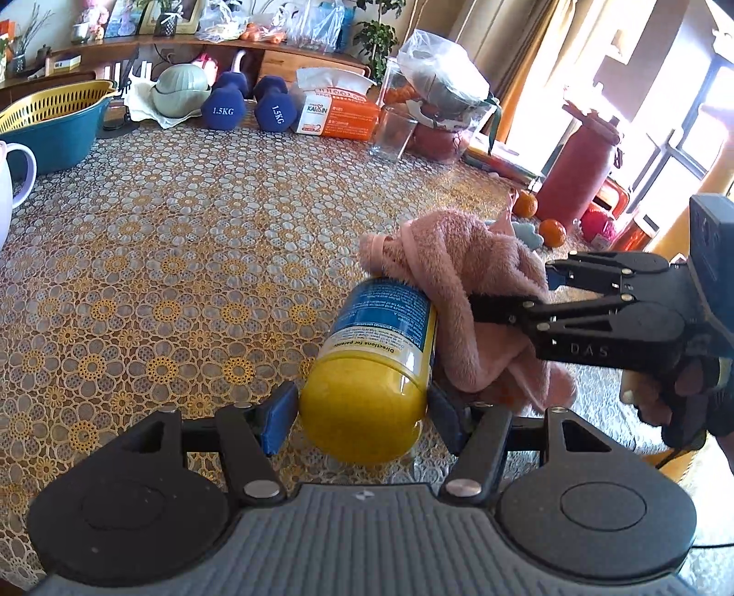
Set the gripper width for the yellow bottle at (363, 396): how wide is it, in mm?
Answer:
48
